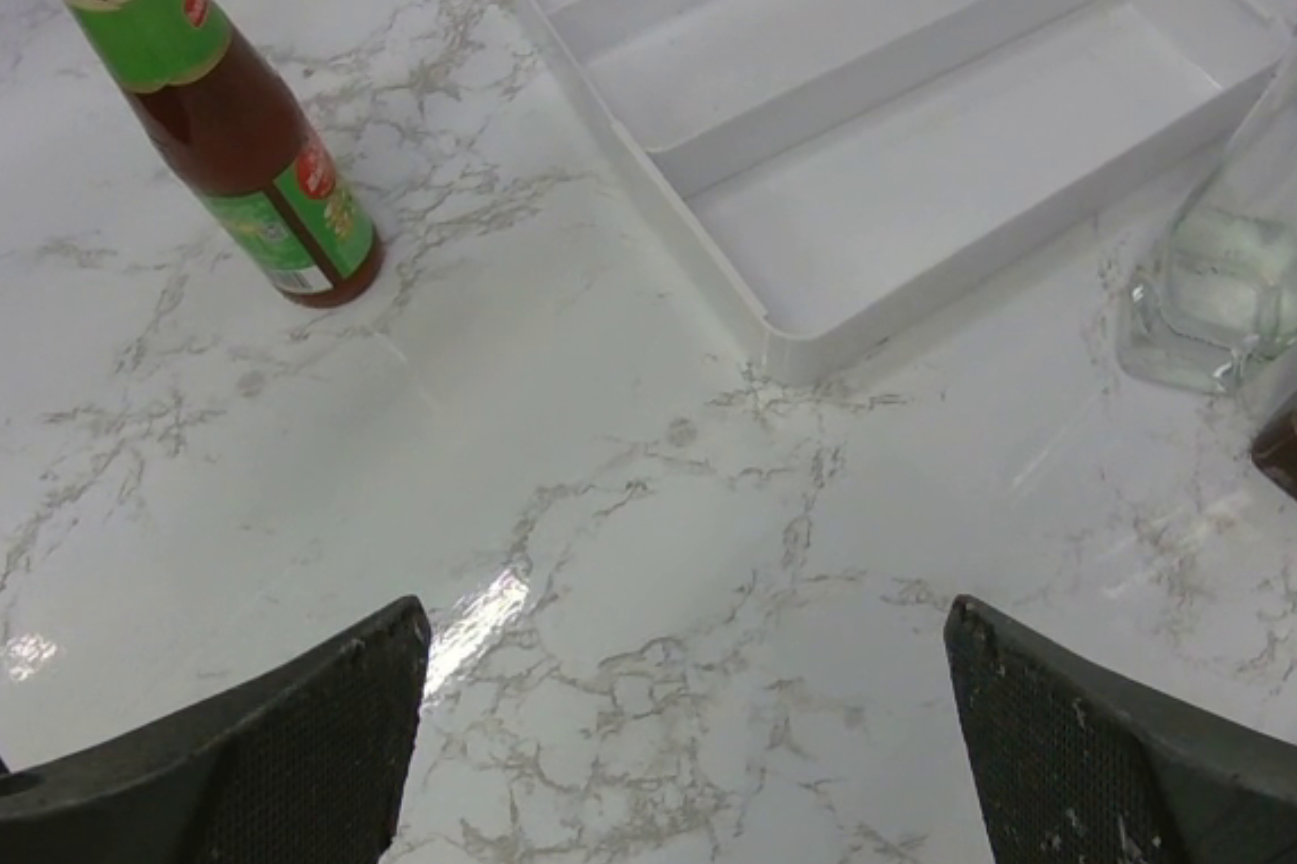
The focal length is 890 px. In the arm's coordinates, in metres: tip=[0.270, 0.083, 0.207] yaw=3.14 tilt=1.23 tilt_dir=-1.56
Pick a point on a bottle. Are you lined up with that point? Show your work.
Bottle: at (223, 119)
Spot straight below the gripper: (707, 744)
Error right in the picture: about -0.161 m
Error up in the picture: about 0.198 m
Picture right, in the arm's axes = (cos(yaw), sin(yaw)) = (cos(3.14), sin(3.14)) = (-1.000, 0.002)
Picture up, in the arm's axes = (-sin(yaw), cos(yaw)) = (-0.002, -1.000)
Move = error right * picture right + error up * picture up = -0.161 * (-1.000, 0.002) + 0.198 * (-0.002, -1.000) = (0.161, -0.198) m
Goal = tip + move = (0.270, 0.083) + (0.161, -0.198) = (0.431, -0.115) m
Distance to move = sqrt(0.161^2 + (-0.198)^2) = 0.255 m
Lined up (within 0.02 m)? 0.255 >= 0.02, so no
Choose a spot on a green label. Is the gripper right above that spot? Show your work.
Green label: at (157, 32)
Spot straight below the gripper: (707, 744)
Error right in the picture: about -0.164 m
Error up in the picture: about 0.199 m
Picture right, in the arm's axes = (cos(yaw), sin(yaw)) = (cos(3.14), sin(3.14)) = (-1.000, 0.002)
Picture up, in the arm's axes = (-sin(yaw), cos(yaw)) = (-0.002, -1.000)
Move = error right * picture right + error up * picture up = -0.164 * (-1.000, 0.002) + 0.199 * (-0.002, -1.000) = (0.164, -0.199) m
Goal = tip + move = (0.270, 0.083) + (0.164, -0.199) = (0.434, -0.116) m
Distance to move = sqrt(0.164^2 + (-0.199)^2) = 0.258 m
Lined up (within 0.02 m)? 0.258 >= 0.02, so no
